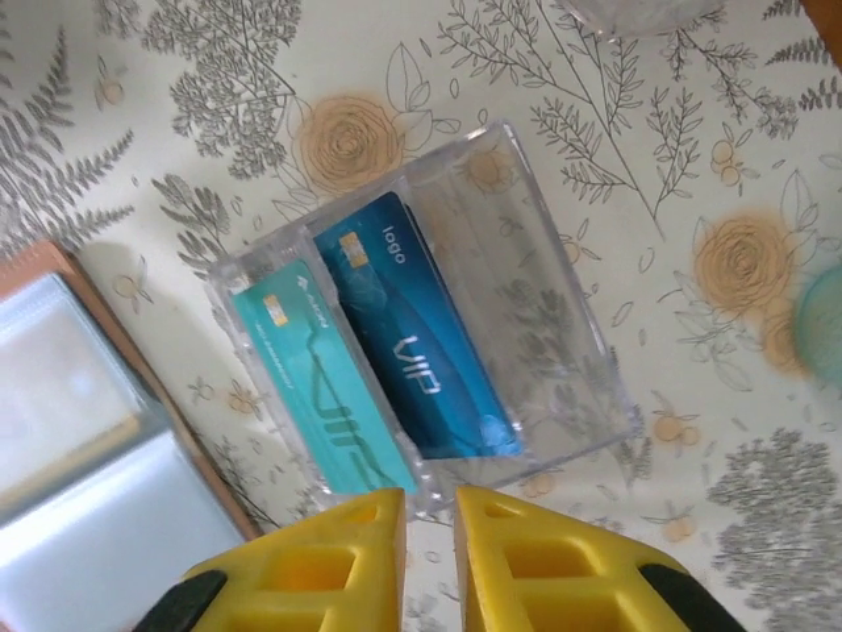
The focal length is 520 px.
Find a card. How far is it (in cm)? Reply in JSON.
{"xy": [408, 325], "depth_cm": 16.5}
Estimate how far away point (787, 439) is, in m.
0.229
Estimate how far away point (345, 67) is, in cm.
19.8
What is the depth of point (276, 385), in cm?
19.6
